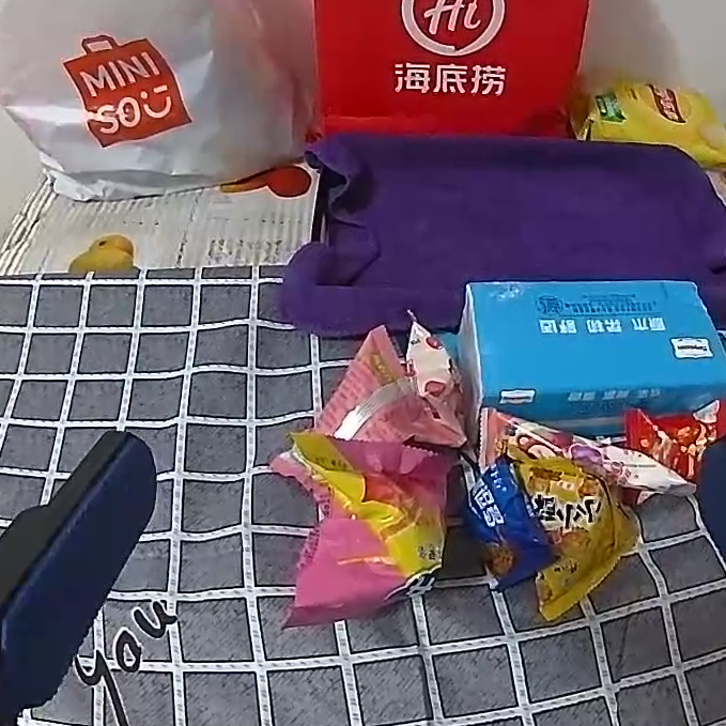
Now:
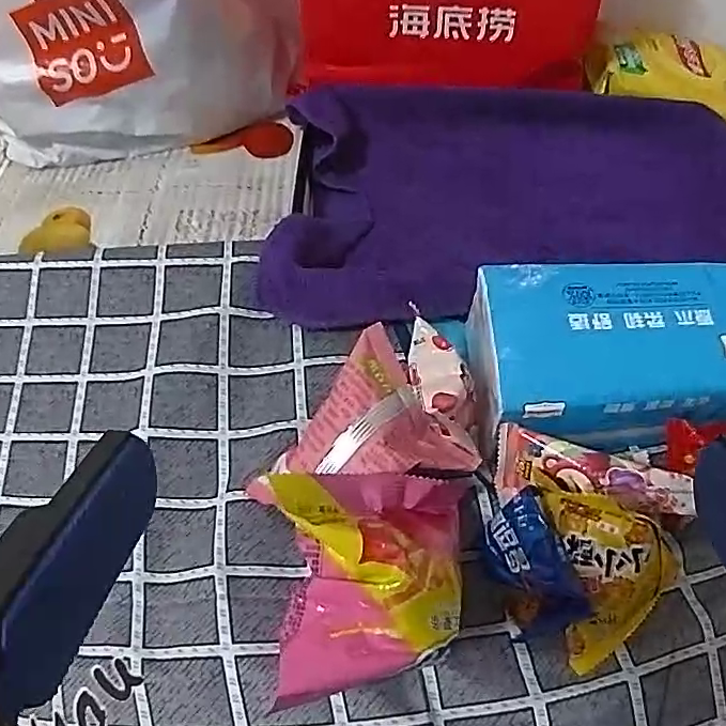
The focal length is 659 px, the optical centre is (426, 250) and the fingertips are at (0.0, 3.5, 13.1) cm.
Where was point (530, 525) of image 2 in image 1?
[504, 487]
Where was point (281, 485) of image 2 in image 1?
[302, 442]
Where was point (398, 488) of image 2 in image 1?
[395, 455]
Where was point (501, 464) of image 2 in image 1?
[483, 445]
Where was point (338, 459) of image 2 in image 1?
[347, 430]
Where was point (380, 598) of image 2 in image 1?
[377, 530]
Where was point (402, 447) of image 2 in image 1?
[400, 424]
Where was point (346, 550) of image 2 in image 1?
[352, 492]
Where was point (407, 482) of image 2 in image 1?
[404, 451]
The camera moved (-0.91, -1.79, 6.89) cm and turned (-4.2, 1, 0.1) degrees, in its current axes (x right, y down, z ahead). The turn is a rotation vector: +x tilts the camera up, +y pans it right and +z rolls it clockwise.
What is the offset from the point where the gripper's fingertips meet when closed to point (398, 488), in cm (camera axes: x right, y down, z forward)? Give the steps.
Match in image 1: (395, 455)
Lens distortion: small
With the camera's turn undone = (395, 455) rotated by (4.2, -1, -0.1) degrees = (384, 403)
Disparity in y = 403 − 488 = -85 px
Pixels from centre = 403 − 250 = 153 px
Depth = (focal length × move down − pixels from centre × move ahead) / disparity = (659 × (-1.79) − 153 × 6.89) / (-85) = (-1179.61 − 1054.17) / (-85) = -2233.78 / (-85) = 26.3 cm
Right of the camera ≈ -1.2 cm
Down from the camera ≈ 9.9 cm
Offset = (right, down, depth) − fingertips = (-1.2, 9.9, 26.3) − (0.0, 3.5, 13.1) = (-1.2, 6.4, 13.2) cm
Would the fingertips close on that exact spot? no
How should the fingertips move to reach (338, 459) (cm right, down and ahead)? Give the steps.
Match in image 1: (347, 430)
Lens distortion: small
With the camera's turn undone = (347, 430) rotated by (4.2, -1, -0.1) degrees = (337, 379)
Disparity in y = 379 − 459 = -80 px
Pixels from centre = 379 − 250 = 129 px
Depth = (focal length × move down − pixels from centre × move ahead) / disparity = (659 × (-1.79) − 129 × 6.89) / (-80) = (-1179.61 − 888.81) / (-80) = -2068.42 / (-80) = 25.9 cm
Right of the camera ≈ -3.6 cm
Down from the camera ≈ 8.6 cm
Offset = (right, down, depth) − fingertips = (-3.6, 8.6, 25.9) − (0.0, 3.5, 13.1) = (-3.6, 5.1, 12.8) cm
Would the fingertips close on that exact spot? no
